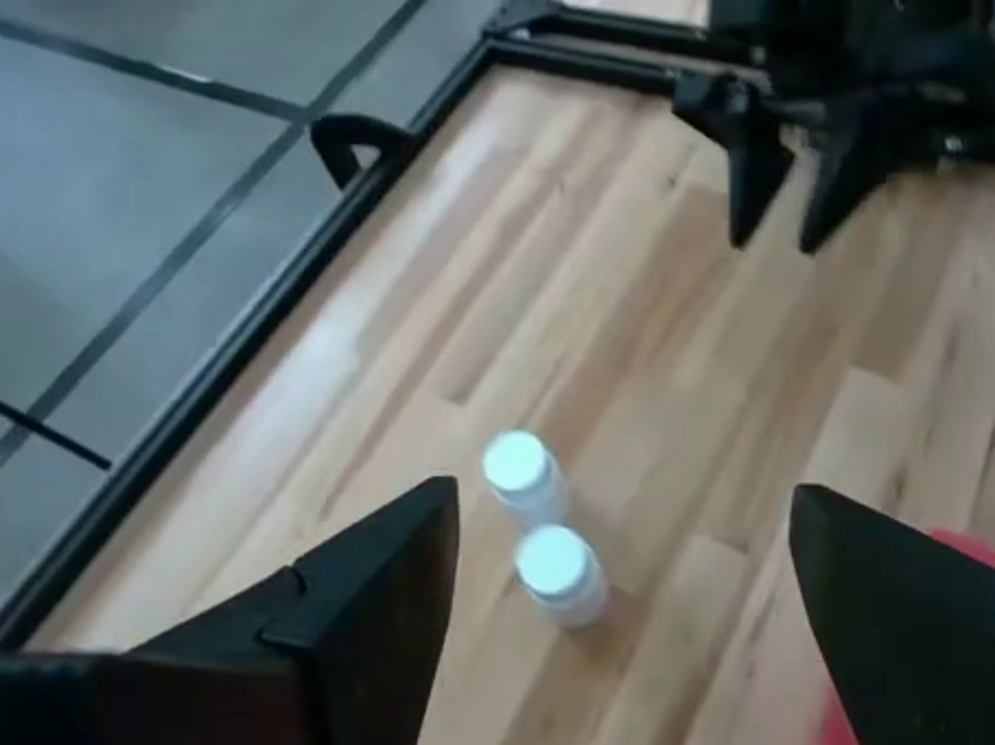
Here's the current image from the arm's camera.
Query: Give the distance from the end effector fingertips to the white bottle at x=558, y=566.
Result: roughly 10.2 inches
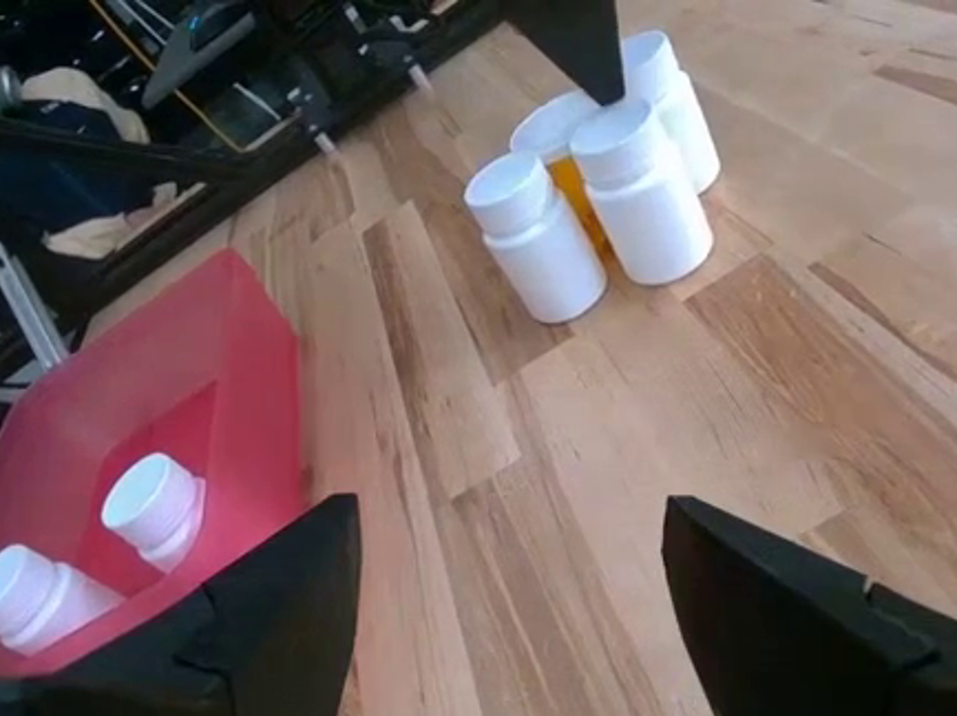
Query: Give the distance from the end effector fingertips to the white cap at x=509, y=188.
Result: roughly 8.3 inches
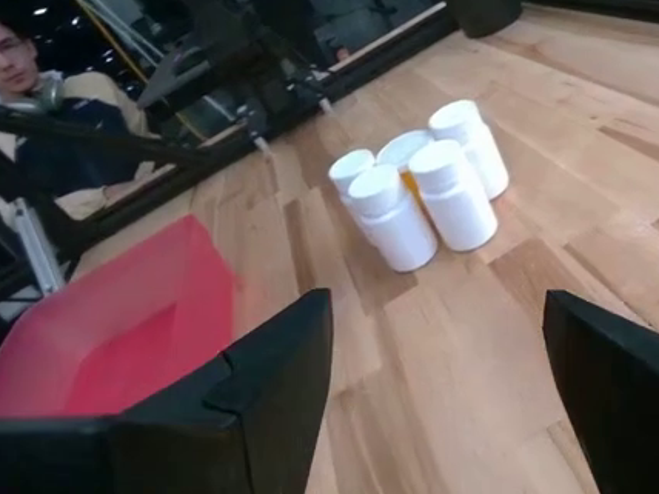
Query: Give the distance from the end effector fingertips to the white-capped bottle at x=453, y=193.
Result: roughly 8.4 inches
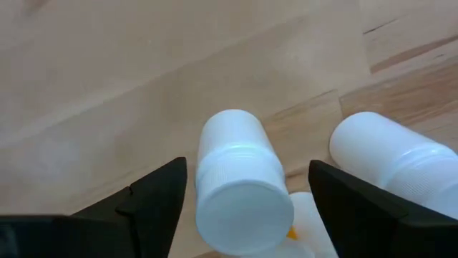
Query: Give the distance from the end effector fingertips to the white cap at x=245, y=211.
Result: roughly 1.1 inches
